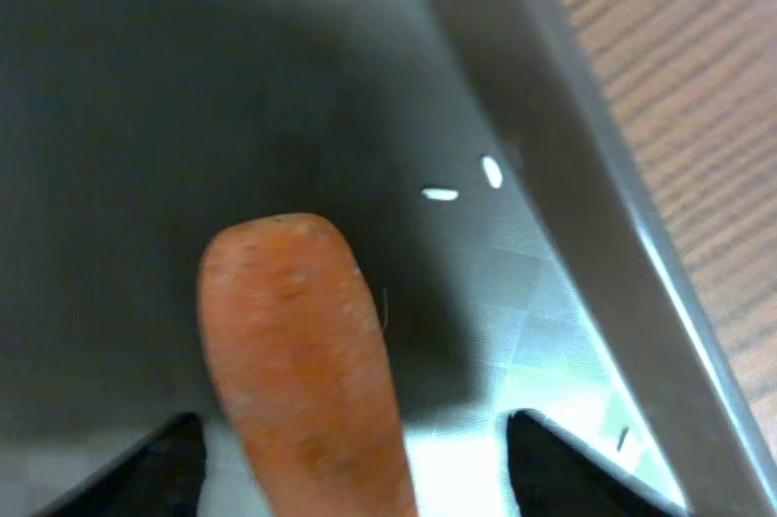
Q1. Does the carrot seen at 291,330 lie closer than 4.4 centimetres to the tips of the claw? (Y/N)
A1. Y

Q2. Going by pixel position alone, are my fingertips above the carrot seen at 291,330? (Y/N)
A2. N

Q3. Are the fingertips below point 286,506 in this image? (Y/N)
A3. N

